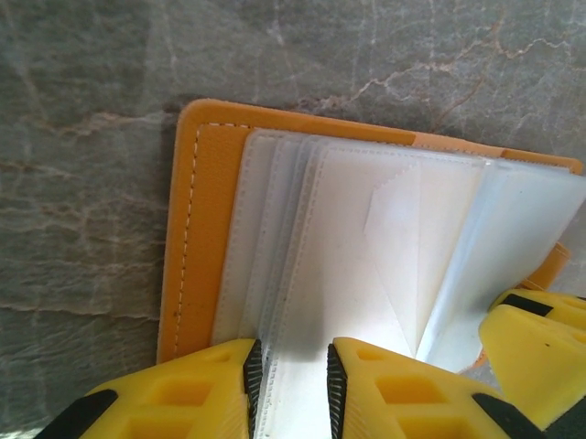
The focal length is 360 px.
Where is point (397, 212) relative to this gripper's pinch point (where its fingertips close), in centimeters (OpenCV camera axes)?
(2.8, -3.7, 0.2)

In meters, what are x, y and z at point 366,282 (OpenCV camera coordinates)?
(0.022, 0.017, 0.100)

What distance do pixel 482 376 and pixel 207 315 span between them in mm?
178

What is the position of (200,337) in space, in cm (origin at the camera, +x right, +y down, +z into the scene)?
(-2.1, 2.8, 8.5)

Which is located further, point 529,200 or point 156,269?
point 529,200

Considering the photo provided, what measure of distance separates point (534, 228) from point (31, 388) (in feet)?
0.534

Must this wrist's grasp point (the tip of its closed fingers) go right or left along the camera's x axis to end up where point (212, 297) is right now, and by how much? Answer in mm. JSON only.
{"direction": "left", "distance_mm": 19}

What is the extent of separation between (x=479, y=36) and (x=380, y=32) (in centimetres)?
3.7

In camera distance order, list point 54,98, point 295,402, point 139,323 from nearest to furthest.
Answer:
point 54,98 < point 139,323 < point 295,402

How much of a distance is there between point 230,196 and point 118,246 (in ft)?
0.080

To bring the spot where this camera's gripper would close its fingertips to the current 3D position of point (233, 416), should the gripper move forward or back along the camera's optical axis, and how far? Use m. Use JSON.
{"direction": "back", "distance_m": 0.029}

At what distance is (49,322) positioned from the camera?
0.070 meters

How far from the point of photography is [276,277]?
8.5 cm

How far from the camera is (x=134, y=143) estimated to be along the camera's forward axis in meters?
0.066

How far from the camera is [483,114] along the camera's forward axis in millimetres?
113

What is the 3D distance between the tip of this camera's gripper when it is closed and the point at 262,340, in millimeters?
9

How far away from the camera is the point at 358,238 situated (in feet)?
0.301

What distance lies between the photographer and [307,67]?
7.8 cm

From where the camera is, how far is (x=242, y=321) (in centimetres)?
8.7

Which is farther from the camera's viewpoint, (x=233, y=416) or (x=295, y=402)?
(x=295, y=402)

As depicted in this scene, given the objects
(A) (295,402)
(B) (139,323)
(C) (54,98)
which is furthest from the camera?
(A) (295,402)

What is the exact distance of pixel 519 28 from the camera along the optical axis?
0.107m

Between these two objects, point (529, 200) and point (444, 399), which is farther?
point (529, 200)

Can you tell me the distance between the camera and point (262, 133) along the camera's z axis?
7.4cm

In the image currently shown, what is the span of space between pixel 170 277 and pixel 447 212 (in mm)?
80

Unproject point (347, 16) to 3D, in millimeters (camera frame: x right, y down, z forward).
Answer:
(13, -44, 78)
